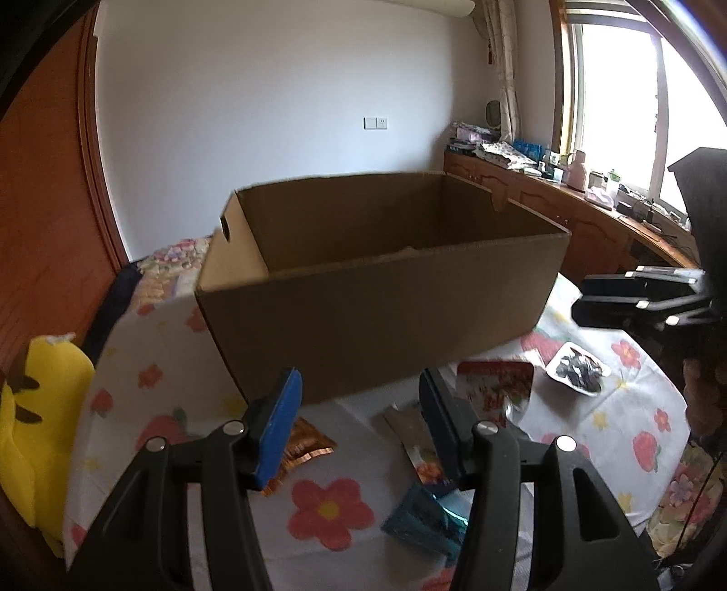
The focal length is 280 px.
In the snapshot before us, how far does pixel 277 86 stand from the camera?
1.284 m

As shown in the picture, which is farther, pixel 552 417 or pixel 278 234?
pixel 278 234

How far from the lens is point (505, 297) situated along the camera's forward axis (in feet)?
0.681

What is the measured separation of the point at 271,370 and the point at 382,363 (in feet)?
0.260

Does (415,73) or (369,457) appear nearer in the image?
(369,457)

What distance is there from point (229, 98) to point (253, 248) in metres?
1.634

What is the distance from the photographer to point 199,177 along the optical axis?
145.6 cm

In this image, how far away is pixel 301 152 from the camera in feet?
5.260

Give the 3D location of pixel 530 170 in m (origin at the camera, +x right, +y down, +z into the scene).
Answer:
(0.981, -0.754, 1.267)

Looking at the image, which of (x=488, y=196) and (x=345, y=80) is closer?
(x=488, y=196)

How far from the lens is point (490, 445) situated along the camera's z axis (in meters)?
0.061

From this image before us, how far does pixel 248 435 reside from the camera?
0.073 meters

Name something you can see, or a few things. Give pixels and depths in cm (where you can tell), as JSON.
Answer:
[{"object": "flowered cloth", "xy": [332, 505], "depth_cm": 14.3}, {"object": "open cardboard box", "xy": [386, 296], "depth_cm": 16.1}, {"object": "yellow plush toy", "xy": [37, 409]}, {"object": "brown packet", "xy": [407, 430], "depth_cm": 18.6}, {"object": "red packet", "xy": [495, 387], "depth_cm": 19.8}, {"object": "teal packet", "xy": [427, 518], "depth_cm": 12.9}]

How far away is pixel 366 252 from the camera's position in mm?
398

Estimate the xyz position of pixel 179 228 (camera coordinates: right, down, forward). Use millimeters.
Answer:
(-1254, -504, 1593)

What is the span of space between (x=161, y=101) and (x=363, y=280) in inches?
76.98

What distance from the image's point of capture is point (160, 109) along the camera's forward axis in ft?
3.516

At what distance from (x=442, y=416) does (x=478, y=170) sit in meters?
1.941
